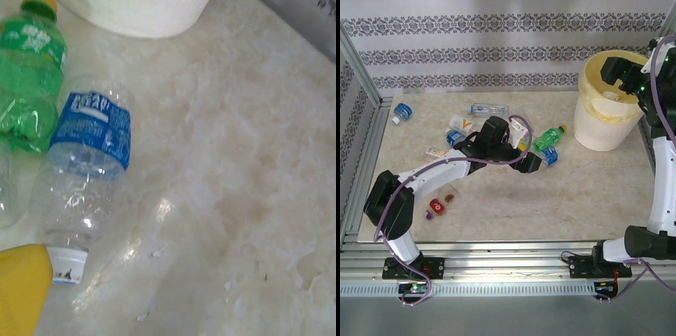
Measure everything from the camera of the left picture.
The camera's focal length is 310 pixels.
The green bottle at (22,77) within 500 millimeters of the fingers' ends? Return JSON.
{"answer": true}

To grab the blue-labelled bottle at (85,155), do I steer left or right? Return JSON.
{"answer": "left"}

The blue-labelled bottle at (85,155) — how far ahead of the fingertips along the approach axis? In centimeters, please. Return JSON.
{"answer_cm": 13.1}

